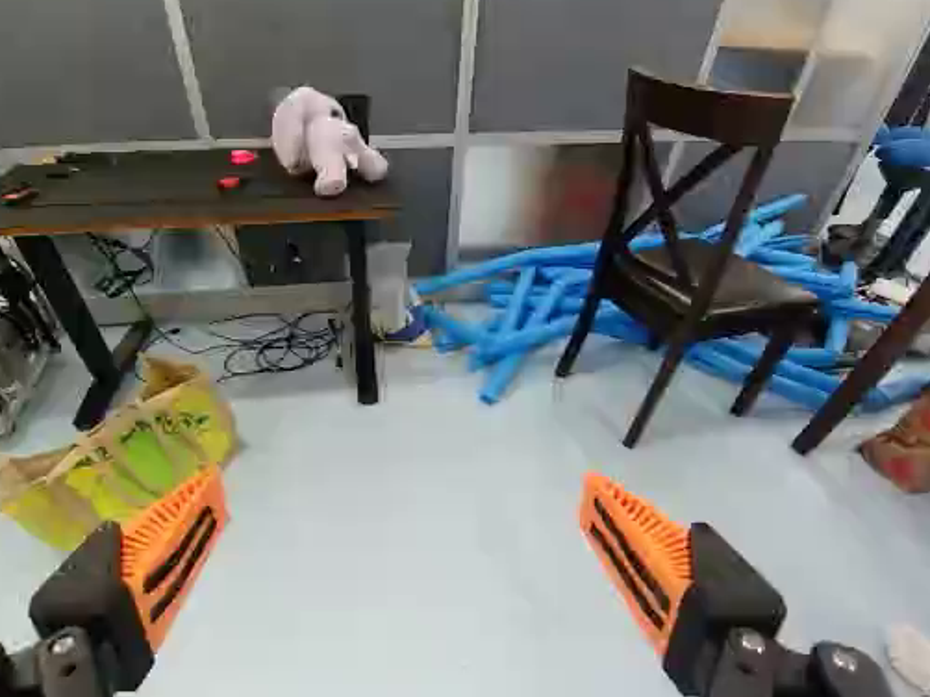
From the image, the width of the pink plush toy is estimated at 26.3 cm.
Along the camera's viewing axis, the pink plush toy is 105.2 cm out.
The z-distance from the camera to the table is 102.7 cm.
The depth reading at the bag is 99.3 cm.
